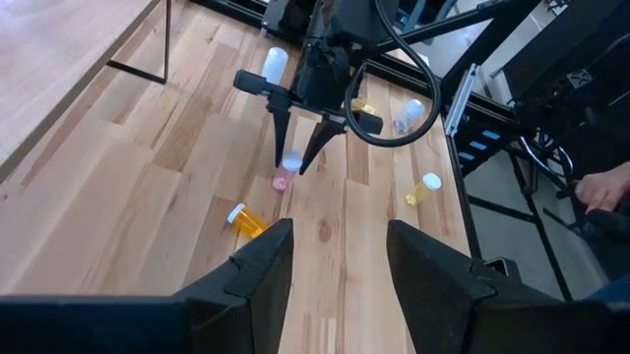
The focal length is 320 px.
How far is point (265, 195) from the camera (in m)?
0.424
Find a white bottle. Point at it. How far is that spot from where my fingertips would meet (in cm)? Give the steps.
Where the fingertips would meet: pixel (346, 235), depth ≈ 11.0 cm
White bottle: pixel (406, 119), depth ≈ 59.9 cm
Ahead = object depth − fingertip depth = 59.9 − 11.0 = 48.9 cm
Right of the fingertips ≈ 15.7 cm
Down from the fingertips ≈ -13.3 cm
Distance = √(ahead² + right² + down²) = √(48.9² + 15.7² + (-13.3)²) = 53.1 cm
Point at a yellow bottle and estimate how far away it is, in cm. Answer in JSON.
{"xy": [243, 219], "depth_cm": 38.0}
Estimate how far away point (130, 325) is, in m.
0.034
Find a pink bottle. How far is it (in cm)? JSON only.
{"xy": [287, 170], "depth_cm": 39.7}
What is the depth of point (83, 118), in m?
0.388
